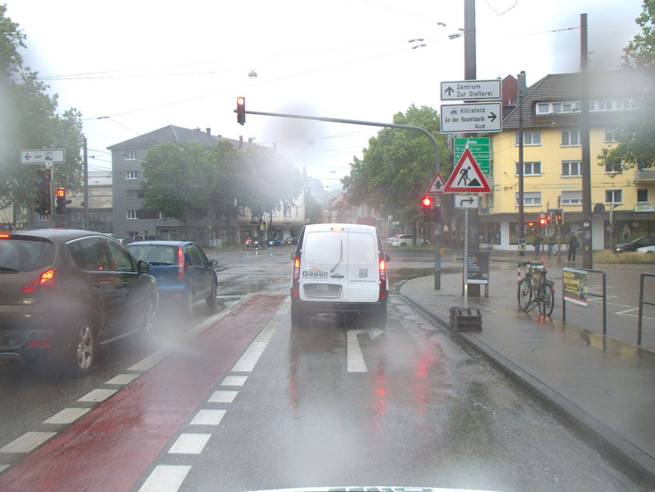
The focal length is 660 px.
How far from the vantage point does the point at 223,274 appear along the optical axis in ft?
42.8

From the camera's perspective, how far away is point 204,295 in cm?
1303

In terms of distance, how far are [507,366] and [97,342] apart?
190 inches

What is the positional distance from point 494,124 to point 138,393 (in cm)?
1459

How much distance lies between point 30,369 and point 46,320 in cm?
52

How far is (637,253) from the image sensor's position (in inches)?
1598

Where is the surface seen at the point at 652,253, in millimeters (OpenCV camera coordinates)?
(20082, 465, 40278)

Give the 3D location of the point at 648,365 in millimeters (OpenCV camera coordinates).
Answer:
(3827, 1350, 7785)

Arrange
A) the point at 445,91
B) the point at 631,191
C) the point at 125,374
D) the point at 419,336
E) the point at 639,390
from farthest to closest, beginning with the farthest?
the point at 631,191 → the point at 445,91 → the point at 419,336 → the point at 125,374 → the point at 639,390

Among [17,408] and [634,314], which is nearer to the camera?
[17,408]

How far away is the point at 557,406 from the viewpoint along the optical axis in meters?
6.05

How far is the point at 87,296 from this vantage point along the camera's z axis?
288 inches

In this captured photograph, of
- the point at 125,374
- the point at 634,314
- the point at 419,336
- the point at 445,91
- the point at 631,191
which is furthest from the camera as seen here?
the point at 631,191

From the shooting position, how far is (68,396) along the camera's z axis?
6.84m

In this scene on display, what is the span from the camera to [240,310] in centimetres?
1328

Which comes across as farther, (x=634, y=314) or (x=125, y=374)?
(x=634, y=314)

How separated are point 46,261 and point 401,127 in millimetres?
13653

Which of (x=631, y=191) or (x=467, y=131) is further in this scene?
(x=631, y=191)

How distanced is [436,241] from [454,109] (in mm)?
8648

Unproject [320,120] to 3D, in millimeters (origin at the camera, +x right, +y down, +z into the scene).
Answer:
(-241, -4040, 22334)

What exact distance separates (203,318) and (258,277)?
251 cm

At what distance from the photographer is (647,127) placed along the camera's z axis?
39.3m

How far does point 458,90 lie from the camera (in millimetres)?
18850
